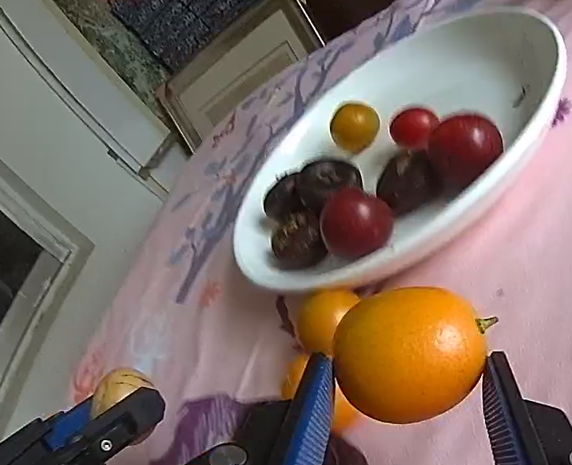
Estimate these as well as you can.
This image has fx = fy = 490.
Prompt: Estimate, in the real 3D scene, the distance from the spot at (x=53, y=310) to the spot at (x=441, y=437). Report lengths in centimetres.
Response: 140.1

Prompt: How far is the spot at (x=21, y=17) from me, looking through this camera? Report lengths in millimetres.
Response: 1341

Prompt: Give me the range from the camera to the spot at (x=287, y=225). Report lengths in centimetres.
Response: 31.0

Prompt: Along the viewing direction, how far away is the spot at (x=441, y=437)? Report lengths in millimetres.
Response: 174

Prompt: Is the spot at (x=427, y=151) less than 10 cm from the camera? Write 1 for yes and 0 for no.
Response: 0

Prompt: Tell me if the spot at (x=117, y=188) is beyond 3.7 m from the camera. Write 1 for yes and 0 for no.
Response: 0

